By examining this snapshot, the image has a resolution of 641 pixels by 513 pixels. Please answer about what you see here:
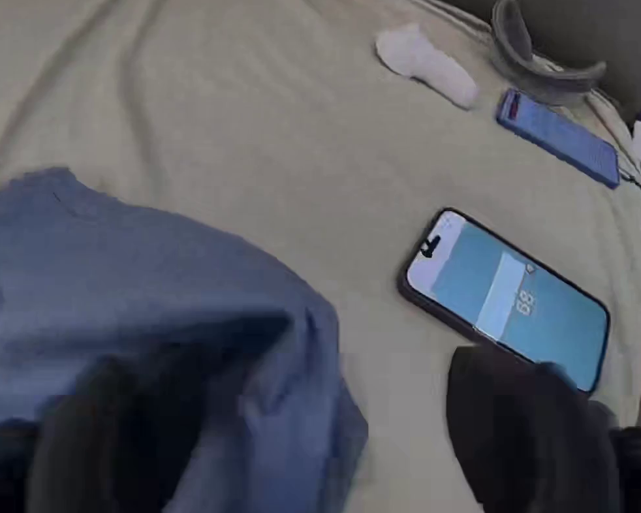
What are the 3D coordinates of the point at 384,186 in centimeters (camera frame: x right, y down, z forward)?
(4.0, -4.3, 22.7)

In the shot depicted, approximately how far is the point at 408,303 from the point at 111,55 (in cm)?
28.5

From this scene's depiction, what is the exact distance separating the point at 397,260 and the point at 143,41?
26.6cm

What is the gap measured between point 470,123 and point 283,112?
160 millimetres

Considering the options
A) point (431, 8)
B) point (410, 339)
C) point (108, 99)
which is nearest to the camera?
point (410, 339)

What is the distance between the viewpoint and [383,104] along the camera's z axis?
0.265 metres

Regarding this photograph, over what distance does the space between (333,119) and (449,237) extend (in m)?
0.114

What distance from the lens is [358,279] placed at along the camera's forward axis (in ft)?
0.640

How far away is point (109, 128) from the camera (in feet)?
0.669

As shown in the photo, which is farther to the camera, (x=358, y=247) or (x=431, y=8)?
(x=431, y=8)

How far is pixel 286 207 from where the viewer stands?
8.10 inches

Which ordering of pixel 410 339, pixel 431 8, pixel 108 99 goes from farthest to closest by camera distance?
pixel 431 8
pixel 108 99
pixel 410 339

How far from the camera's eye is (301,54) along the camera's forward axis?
0.277 meters

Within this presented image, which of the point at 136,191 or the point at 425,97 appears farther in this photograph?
the point at 425,97

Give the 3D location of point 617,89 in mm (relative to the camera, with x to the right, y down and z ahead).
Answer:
(463, -235, 409)

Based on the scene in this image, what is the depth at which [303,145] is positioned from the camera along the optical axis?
229 millimetres

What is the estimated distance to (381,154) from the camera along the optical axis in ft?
0.785

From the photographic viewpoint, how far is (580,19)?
0.367 meters

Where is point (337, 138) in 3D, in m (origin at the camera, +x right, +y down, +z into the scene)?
(0.011, -0.079, 0.238)

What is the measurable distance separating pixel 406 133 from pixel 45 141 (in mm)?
252

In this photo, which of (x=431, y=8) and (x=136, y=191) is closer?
(x=136, y=191)

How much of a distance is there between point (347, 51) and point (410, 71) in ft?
0.195

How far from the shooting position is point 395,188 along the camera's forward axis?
0.749ft
